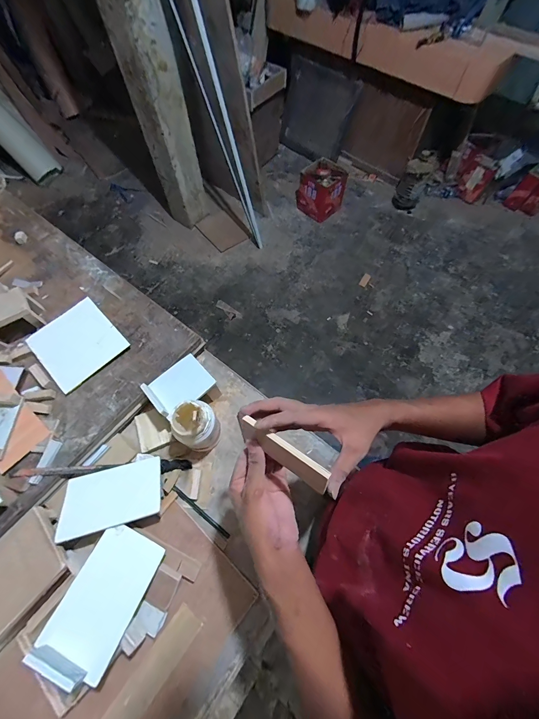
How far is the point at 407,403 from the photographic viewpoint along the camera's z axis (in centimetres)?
37.6

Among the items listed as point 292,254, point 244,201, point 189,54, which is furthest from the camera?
point 292,254

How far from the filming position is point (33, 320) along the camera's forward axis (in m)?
0.622

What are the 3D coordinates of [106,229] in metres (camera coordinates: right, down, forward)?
(-1.090, -0.868, 1.927)

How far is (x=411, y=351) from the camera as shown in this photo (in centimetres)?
162.0

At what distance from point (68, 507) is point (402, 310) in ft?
5.851

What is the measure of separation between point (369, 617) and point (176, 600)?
366 millimetres

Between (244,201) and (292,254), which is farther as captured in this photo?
(292,254)

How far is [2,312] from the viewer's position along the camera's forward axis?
58.8 centimetres

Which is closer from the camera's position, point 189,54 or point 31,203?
point 189,54

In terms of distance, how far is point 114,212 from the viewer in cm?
202.8

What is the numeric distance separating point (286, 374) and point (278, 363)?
7.9 cm

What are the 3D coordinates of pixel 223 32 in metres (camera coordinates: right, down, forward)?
(-0.187, -1.321, 1.165)

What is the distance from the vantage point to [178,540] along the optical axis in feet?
1.690

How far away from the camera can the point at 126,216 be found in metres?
1.977

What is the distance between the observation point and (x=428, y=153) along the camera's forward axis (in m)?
1.909

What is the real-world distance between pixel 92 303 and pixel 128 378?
0.198m

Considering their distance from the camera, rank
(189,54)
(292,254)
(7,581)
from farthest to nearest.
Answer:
(292,254) → (189,54) → (7,581)

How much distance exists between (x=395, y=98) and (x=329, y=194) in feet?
2.128

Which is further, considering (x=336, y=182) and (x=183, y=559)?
(x=336, y=182)

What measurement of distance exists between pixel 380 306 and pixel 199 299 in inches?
43.78

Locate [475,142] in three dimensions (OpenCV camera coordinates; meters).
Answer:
(1.440, -1.514, 2.011)

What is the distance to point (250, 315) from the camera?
5.576 feet
